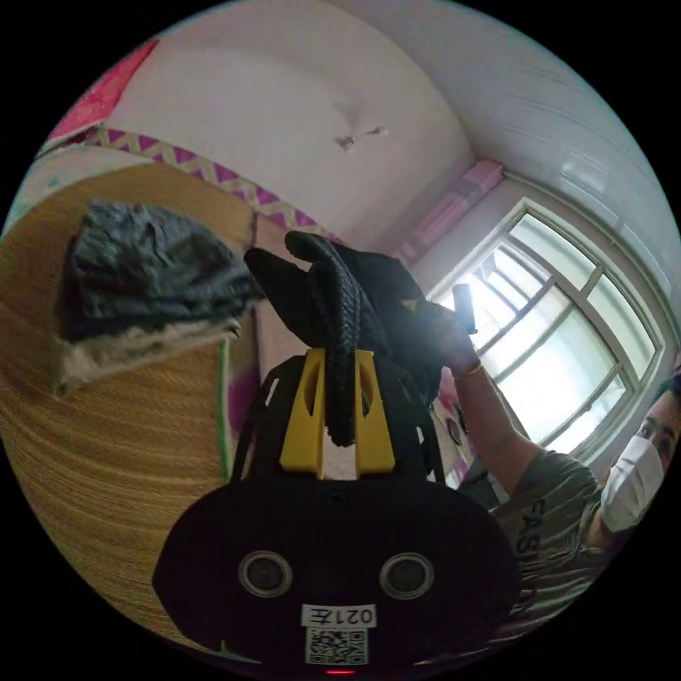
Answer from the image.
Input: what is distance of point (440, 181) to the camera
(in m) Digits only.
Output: 1.71
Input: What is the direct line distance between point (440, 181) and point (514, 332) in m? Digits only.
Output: 1.89
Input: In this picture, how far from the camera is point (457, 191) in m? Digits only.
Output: 1.66
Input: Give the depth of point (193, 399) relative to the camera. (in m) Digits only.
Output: 0.29
